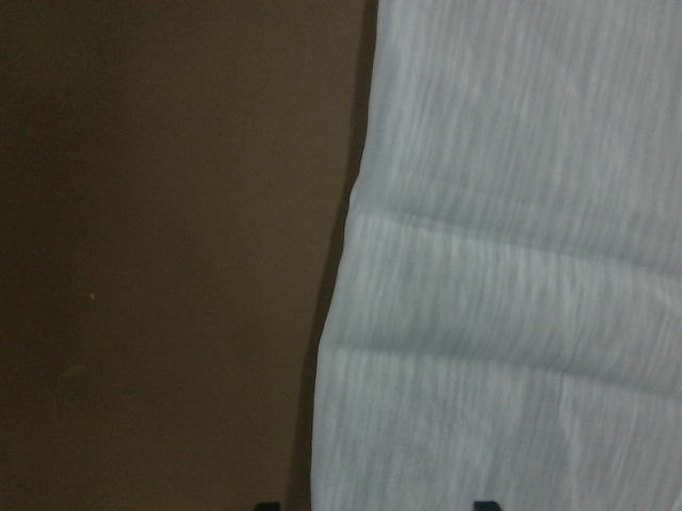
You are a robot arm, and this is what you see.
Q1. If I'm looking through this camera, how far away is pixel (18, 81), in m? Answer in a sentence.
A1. Relative to the camera, pixel (18, 81) sits at a depth of 0.148 metres.

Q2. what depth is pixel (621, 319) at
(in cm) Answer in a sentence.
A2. The estimated depth of pixel (621, 319) from the camera is 16.7 centimetres.

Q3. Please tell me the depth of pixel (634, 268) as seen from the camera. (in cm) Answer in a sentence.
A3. Pixel (634, 268) appears at a camera distance of 16.9 centimetres.

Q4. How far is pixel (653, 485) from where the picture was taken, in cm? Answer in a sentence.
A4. Looking through the camera, pixel (653, 485) is about 17.1 centimetres away.

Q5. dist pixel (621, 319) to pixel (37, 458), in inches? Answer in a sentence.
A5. As the crow flies, pixel (621, 319) to pixel (37, 458) is 7.6 inches.

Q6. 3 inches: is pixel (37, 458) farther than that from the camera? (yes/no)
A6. Yes

